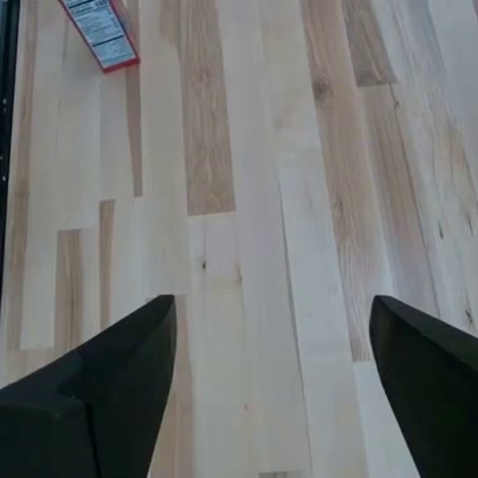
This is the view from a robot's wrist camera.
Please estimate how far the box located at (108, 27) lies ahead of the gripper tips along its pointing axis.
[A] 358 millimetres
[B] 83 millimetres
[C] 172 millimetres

[A]

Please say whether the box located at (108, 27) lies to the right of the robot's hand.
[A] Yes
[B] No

[B]

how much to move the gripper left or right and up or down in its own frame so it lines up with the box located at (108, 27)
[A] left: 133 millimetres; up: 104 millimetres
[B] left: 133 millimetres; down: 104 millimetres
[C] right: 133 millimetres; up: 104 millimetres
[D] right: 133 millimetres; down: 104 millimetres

[A]

